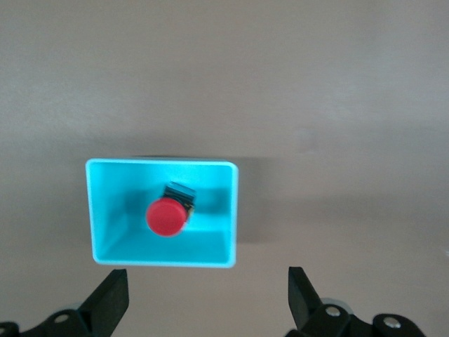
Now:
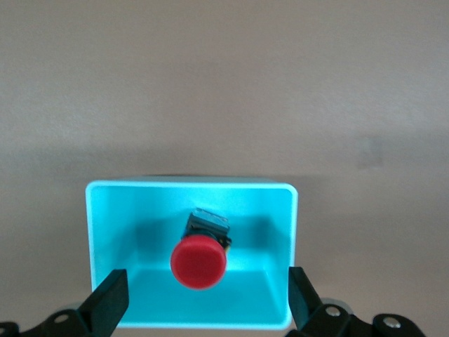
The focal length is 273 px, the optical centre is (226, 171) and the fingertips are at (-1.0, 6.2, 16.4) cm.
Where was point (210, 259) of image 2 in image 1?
[173, 215]
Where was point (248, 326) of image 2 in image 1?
[202, 264]
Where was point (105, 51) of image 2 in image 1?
[100, 58]
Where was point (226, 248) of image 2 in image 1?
[189, 210]
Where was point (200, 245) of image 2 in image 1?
[166, 204]
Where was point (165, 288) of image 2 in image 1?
[146, 240]
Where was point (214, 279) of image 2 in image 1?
[176, 229]
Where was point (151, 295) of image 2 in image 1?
[135, 245]
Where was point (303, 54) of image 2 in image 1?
[255, 62]
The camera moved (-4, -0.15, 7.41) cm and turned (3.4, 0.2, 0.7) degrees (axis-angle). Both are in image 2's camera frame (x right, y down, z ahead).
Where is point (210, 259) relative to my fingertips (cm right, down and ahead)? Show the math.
Match in image 1: (173, 215)
Lens distortion: small
With the camera's turn undone = (173, 215) rotated by (-3.4, -0.2, -0.7) degrees = (172, 232)
Shift in x = 172 - 210 = -38 px
Pixels from centre = 172 - 226 = -54 px
Depth = (focal length * move right - pixels from centre * move ahead) / shift = (273 * (-4) - (-54) * 7.41) / (-38) = (-1092 - (-400.14)) / (-38) = -691.86 / (-38) = 18.2 cm
Right of the camera = (x - centre x) * depth / focal length = (210 - 226) * 18.2 / 273 = -1.1 cm
Down from the camera = (y - centre y) * depth / focal length = (259 - 171) * 18.2 / 273 = 5.9 cm
From the fingertips = (right, down, depth) - fingertips = (-1.1, 5.9, 18.2) - (-1.0, 6.2, 16.4) = (-0.1, -0.3, 1.8) cm
Would the fingertips close on that exact spot? no
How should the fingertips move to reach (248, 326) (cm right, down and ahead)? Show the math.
Match in image 1: (202, 264)
Lens distortion: small
With the camera's turn undone = (202, 264) rotated by (-3.4, -0.2, -0.7) degrees = (202, 283)
Shift in x = 202 - 248 = -46 px
Pixels from centre = 202 - 226 = -24 px
Depth = (focal length * move right - pixels from centre * move ahead) / shift = (273 * (-4) - (-24) * 7.41) / (-46) = (-1092 - (-177.84)) / (-46) = -914.16 / (-46) = 19.9 cm
Right of the camera: about 1.6 cm
Down from the camera: about 11.5 cm
From the fingertips = (right, down, depth) - fingertips = (1.6, 11.5, 19.9) - (-1.0, 6.2, 16.4) = (2.6, 5.3, 3.5) cm
Would the fingertips close on that exact spot? no
